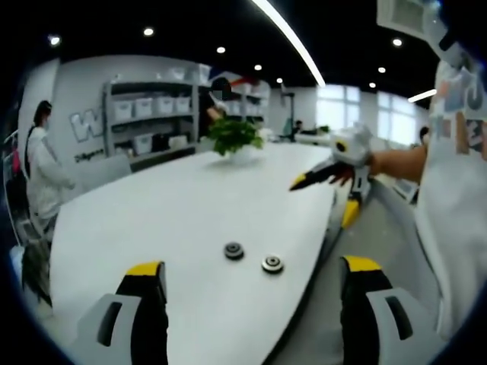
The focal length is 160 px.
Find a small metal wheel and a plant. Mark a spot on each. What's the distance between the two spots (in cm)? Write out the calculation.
Small metal wheel: at (233, 250), depth ~ 31.5 cm
Plant: at (230, 134), depth ~ 88.2 cm
Difference in the image plane ~ 43.2 cm
Depth difference = 88.2 - 31.5 = 56.7 cm
Total distance = sqrt(difference in the image plane**2 + depth difference**2) = sqrt(43.2**2 + 56.7**2) = 71.3 cm
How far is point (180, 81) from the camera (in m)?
1.854
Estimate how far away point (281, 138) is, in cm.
199.1
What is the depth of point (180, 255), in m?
0.319
